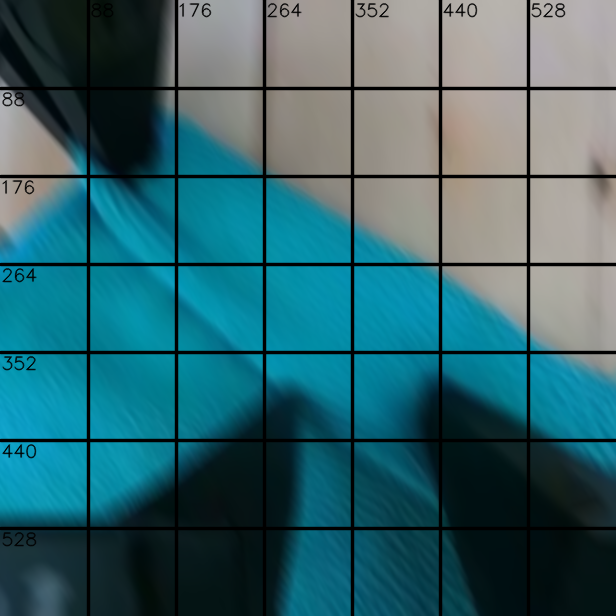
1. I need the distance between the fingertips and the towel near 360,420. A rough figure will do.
2 millimeters
